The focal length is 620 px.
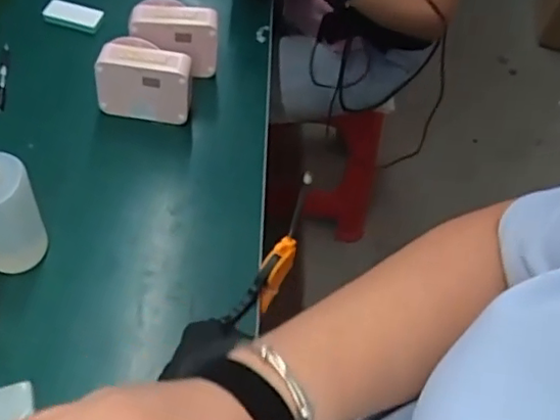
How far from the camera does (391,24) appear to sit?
1017 millimetres

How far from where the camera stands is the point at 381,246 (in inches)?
64.92

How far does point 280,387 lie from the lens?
0.325 m

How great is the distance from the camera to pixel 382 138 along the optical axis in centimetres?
138.6

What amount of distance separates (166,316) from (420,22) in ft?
2.083

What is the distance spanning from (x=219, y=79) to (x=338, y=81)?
0.347m

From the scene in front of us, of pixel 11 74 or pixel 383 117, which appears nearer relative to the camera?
pixel 11 74

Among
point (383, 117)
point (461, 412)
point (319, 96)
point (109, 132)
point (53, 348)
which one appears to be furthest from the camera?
point (383, 117)

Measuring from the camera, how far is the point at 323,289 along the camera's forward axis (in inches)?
64.34

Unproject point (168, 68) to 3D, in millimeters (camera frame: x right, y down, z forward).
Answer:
(-144, -182, 778)

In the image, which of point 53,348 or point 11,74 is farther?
point 11,74

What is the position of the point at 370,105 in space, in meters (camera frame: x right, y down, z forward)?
(0.177, -0.207, 1.237)

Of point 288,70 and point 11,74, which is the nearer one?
point 11,74

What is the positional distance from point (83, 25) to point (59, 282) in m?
0.456

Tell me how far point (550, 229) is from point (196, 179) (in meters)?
0.548

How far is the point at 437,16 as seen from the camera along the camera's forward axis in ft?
3.314

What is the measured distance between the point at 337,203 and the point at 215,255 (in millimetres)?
865

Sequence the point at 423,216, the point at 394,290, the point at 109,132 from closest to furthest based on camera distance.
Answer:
the point at 394,290, the point at 109,132, the point at 423,216

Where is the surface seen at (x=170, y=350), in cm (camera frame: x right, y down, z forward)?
(-12.0, 15.3, 67.3)

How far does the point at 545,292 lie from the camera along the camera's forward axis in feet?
0.961

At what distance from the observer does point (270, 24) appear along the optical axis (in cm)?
100.0

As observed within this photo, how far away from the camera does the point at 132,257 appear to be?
73.8cm

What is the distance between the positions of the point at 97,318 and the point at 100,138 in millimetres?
278
